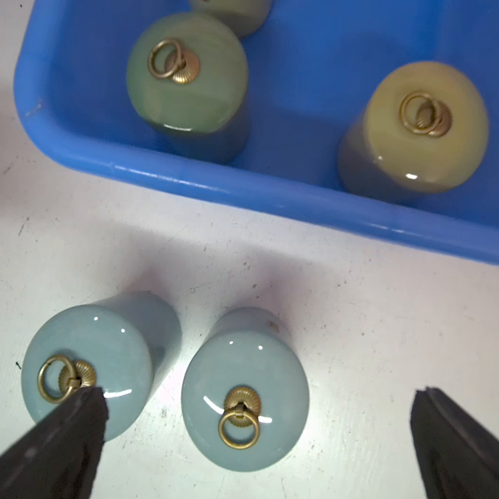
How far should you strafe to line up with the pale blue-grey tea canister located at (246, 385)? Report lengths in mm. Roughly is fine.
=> 12 mm left
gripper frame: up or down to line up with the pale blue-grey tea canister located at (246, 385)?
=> down
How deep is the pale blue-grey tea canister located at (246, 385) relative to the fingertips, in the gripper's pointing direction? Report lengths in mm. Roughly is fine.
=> approx. 67 mm
